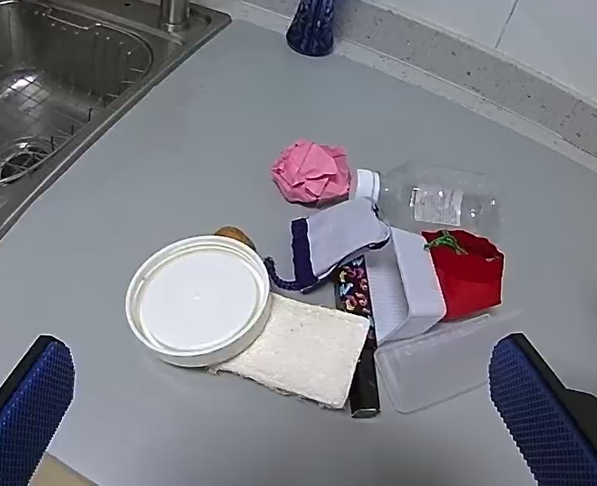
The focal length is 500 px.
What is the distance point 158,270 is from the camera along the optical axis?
0.343m

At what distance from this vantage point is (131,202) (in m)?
0.389

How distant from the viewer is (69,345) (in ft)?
1.019

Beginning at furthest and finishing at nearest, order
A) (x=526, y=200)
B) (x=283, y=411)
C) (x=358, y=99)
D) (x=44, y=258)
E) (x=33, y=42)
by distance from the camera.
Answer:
(x=33, y=42), (x=358, y=99), (x=526, y=200), (x=44, y=258), (x=283, y=411)

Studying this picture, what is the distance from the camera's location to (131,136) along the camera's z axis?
431 millimetres

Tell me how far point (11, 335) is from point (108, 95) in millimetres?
394

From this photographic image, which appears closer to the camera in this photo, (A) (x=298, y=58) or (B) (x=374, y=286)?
(B) (x=374, y=286)

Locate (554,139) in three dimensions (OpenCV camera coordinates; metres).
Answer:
(0.316, -0.121, 0.552)

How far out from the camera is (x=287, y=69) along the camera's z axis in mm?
531

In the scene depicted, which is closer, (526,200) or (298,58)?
(526,200)

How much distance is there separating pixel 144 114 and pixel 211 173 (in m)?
0.100

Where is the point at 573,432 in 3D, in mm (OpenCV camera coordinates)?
(49, 34, 75)

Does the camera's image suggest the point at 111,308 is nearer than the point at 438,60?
Yes

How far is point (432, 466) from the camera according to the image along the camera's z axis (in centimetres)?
30.7

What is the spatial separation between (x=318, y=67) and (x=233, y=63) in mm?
97

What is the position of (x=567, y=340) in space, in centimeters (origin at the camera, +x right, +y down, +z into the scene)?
(23.1, 8.8, 38.4)

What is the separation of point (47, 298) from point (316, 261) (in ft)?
0.643

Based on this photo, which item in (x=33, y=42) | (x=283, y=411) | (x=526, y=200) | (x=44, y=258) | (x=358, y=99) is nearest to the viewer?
(x=283, y=411)

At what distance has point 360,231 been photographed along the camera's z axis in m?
0.351

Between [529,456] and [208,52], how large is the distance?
52.7cm

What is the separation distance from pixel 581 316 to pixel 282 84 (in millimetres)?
377

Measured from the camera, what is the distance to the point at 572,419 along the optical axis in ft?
0.256

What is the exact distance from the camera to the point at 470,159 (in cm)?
49.3
